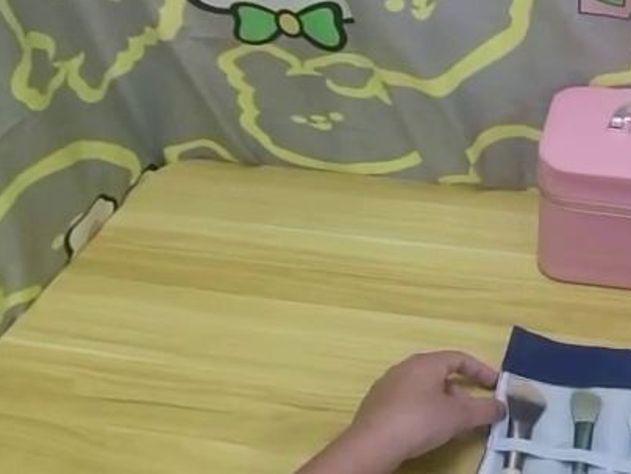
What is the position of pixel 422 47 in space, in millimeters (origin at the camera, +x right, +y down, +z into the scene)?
(84, -169, 584)

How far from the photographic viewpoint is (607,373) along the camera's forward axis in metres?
0.50

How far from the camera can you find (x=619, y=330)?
534 millimetres

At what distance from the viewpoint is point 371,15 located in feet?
1.88

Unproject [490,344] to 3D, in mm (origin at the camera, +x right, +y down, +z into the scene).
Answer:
(133, 93, 554)

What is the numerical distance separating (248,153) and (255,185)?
0.136ft

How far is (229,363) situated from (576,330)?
0.27m

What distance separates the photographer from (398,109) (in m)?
0.65

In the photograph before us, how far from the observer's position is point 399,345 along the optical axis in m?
0.58

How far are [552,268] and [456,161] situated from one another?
0.15m

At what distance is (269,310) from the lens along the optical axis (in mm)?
631

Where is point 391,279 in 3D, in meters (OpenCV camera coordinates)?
(0.064, 0.041, 0.635)

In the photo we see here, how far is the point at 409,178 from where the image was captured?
28.50 inches

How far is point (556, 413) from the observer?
482mm

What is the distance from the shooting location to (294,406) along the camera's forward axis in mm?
553

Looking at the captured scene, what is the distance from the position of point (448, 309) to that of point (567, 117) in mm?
199
